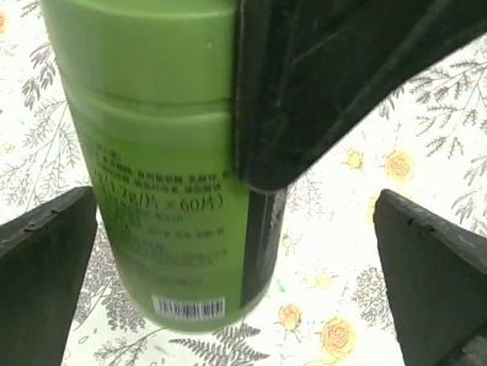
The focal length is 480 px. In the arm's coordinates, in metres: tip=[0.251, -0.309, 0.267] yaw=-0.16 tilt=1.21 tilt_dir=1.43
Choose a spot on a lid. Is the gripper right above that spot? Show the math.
Lid: at (139, 11)
Going straight down, the gripper lands at: (231, 201)
Error right in the image ~ -0.006 m
Error up in the image ~ 0.005 m
Image right, in the arm's axes = (cos(yaw), sin(yaw)) = (cos(-0.16), sin(-0.16)) = (0.987, -0.159)
Image up, in the arm's axes = (-sin(yaw), cos(yaw)) = (0.159, 0.987)
Move = error right * image right + error up * image up = -0.006 * (0.987, -0.159) + 0.005 * (0.159, 0.987) = (-0.005, 0.006) m
Goal = tip + move = (0.251, -0.309) + (-0.005, 0.006) = (0.246, -0.303) m
Distance to move = sqrt((-0.005)**2 + 0.006**2) = 0.008 m
Lined up (within 0.02 m)? 0.008 < 0.02, so yes
